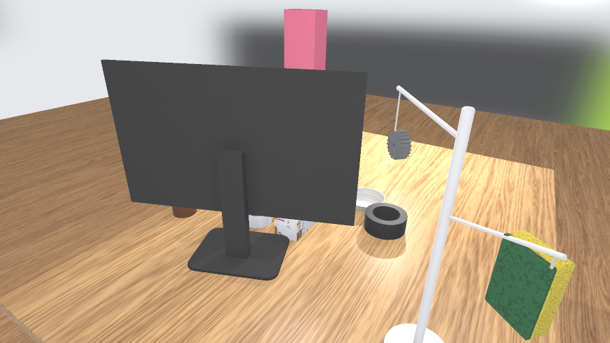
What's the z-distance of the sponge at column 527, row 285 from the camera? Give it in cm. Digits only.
39.6
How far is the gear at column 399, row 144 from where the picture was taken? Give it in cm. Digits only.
63.8
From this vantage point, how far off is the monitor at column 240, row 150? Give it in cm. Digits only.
77.7
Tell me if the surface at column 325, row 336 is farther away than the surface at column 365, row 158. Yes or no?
no
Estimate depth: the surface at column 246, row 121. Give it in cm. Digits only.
74.7
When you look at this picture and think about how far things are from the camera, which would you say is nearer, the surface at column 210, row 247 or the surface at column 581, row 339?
surface at column 210, row 247
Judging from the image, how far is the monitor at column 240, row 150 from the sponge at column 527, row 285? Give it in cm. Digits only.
56.7
